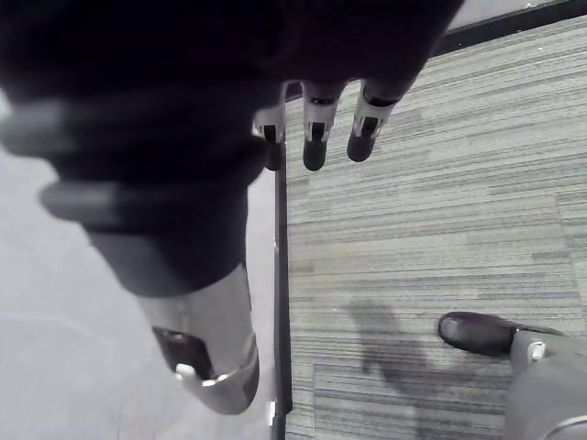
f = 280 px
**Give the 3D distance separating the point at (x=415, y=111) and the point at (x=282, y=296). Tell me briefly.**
About 57.0 cm, straight-line.

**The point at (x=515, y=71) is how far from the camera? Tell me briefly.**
62.5 cm from the camera.

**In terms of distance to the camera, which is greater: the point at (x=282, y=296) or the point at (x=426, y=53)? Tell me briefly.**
Probably the point at (x=282, y=296).

